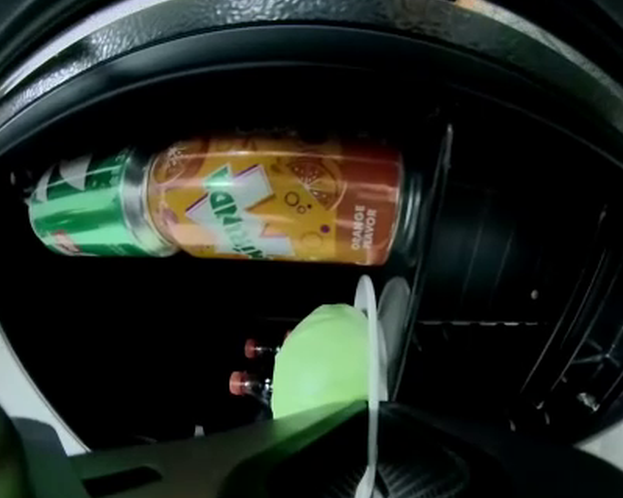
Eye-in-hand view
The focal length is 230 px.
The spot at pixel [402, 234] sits 4.0 in from the camera.
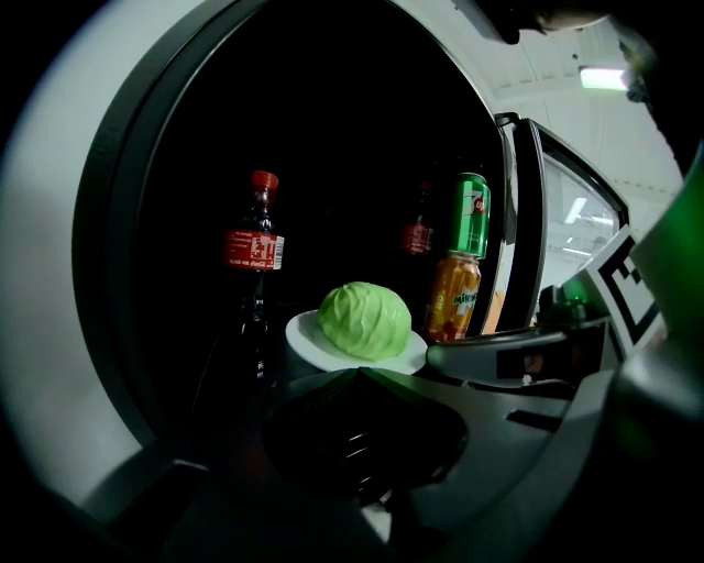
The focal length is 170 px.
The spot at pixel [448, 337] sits 7.5 in from the camera.
